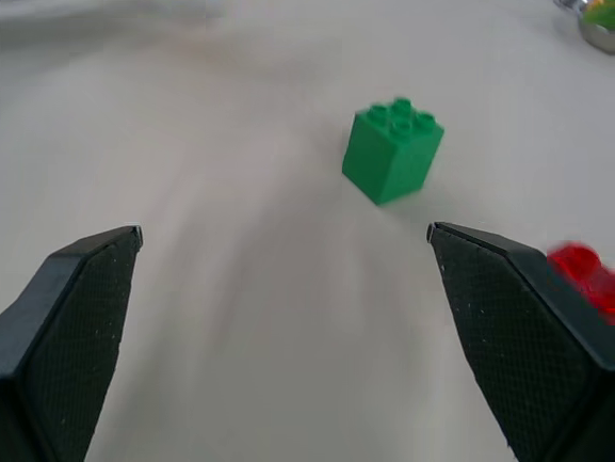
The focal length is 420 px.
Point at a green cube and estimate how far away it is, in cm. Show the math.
Pixel: (395, 139)
Opposite edges: (370, 197), (409, 100)
Size in pixels = sqrt((409 - 370)**2 + (197 - 100)**2) = 105 px
Actual size ~ 5.3 cm
Distance = focal length * actual size / size in pixels = 420 * 5.3 / 105 = 21.2 cm
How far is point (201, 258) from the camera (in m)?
0.186
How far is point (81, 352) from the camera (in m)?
0.068
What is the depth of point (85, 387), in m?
0.069
